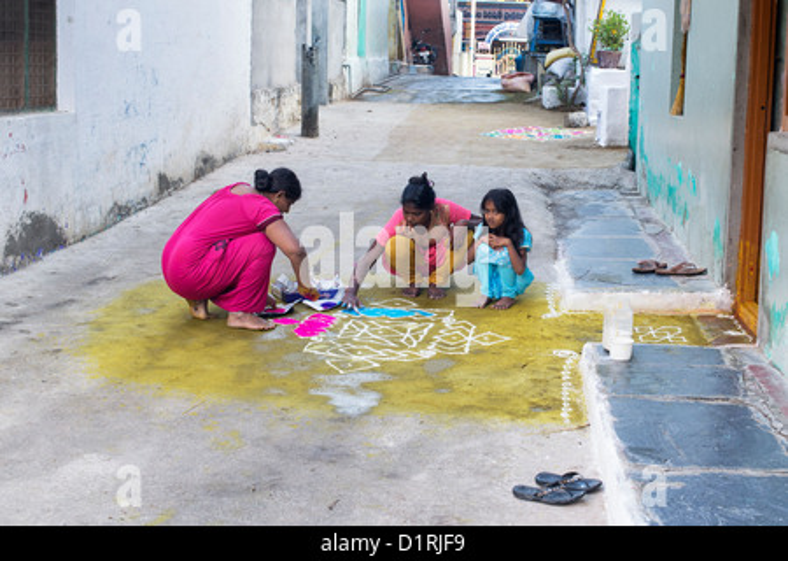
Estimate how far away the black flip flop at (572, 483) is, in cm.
318.9
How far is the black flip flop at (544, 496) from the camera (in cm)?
309.2
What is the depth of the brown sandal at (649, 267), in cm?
600.8
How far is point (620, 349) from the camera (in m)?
4.141
